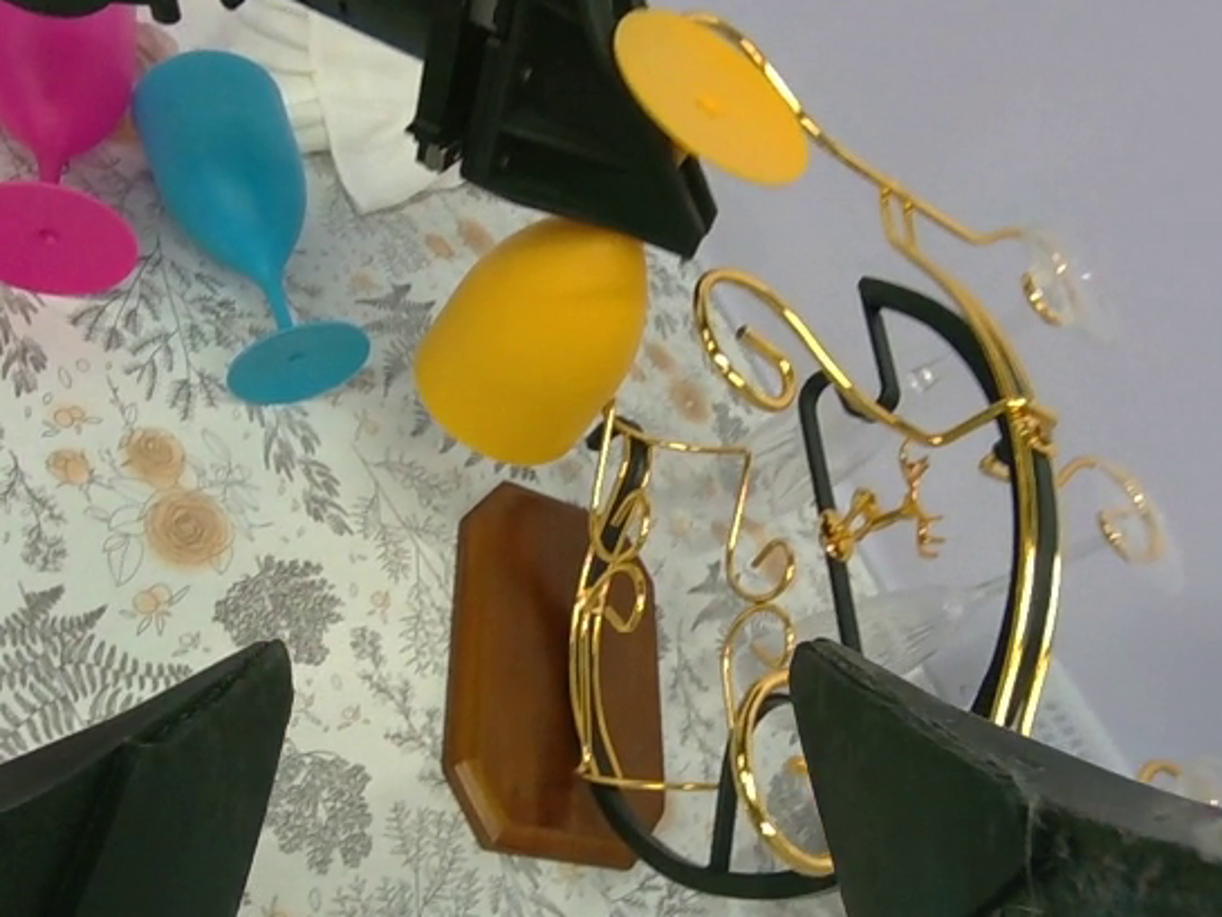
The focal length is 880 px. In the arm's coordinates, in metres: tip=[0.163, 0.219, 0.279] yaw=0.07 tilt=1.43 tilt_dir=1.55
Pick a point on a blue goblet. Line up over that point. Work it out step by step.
Blue goblet: pixel (211, 122)
Spot straight below the gripper: (175, 878)
Gap right in the image ≈ -0.071 m, after correcting for the viewing angle (in raw pixels, the point is right of the landing spot)
Gap up in the image ≈ 0.347 m
Image right, in the arm's axes = (cos(yaw), sin(yaw)) = (cos(0.07), sin(0.07)) = (0.998, 0.070)
Image up, in the arm's axes = (-sin(yaw), cos(yaw)) = (-0.070, 0.998)
Move = gap right × image right + gap up × image up = -0.071 × (0.998, 0.070) + 0.347 × (-0.070, 0.998) = (-0.095, 0.341) m
New position = tip + move = (0.163, 0.219) + (-0.095, 0.341) = (0.068, 0.560) m
Length of the move = √((-0.095)² + 0.341²) = 0.354 m
Lined up already (within 0.02 m)? 0.354 ≥ 0.02, so no
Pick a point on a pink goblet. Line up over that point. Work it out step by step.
Pink goblet: pixel (52, 77)
Spot straight below the gripper: (175, 878)
Gap right in the image ≈ -0.141 m
Gap up in the image ≈ 0.337 m
Image right, in the arm's axes = (cos(yaw), sin(yaw)) = (cos(0.07), sin(0.07)) = (0.998, 0.070)
Image up, in the arm's axes = (-sin(yaw), cos(yaw)) = (-0.070, 0.998)
Move = gap right × image right + gap up × image up = -0.141 × (0.998, 0.070) + 0.337 × (-0.070, 0.998) = (-0.164, 0.326) m
New position = tip + move = (0.163, 0.219) + (-0.164, 0.326) = (-0.001, 0.545) m
Length of the move = √((-0.164)² + 0.326²) = 0.365 m
Lined up already (within 0.02 m)? 0.365 ≥ 0.02, so no
